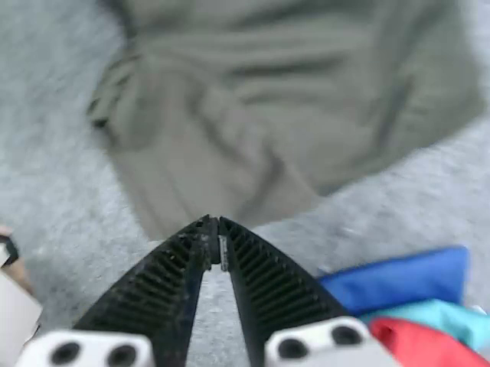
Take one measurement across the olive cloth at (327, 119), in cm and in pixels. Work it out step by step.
Physical size ≈ 22.9 cm
Opposite edges: (90, 119), (471, 119)
Size in pixels = 471 − 90 = 381 px
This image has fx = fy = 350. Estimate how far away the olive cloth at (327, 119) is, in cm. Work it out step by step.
Distance = focal length × physical size / size in pixels = 350 × 22.9 / 381 = 21.0 cm
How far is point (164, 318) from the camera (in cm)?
8.5
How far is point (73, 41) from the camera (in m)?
0.18
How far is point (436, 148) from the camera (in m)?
0.22
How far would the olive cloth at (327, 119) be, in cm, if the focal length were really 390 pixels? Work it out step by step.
Distance = focal length × physical size / size in pixels = 390 × 22.9 / 381 = 23.4 cm
